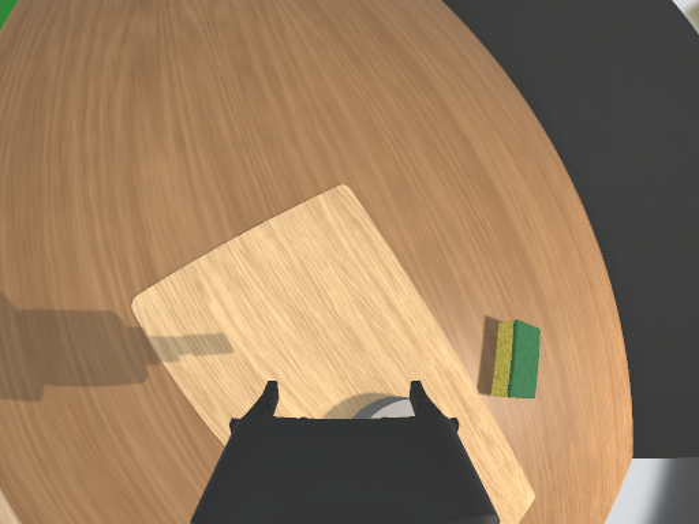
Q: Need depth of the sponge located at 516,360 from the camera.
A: Roughly 30.1 centimetres
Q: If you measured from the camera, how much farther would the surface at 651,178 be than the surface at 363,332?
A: Roughly 17.6 centimetres
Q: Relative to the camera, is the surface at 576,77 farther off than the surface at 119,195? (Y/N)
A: Y
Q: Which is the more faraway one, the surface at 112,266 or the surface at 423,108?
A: The surface at 423,108
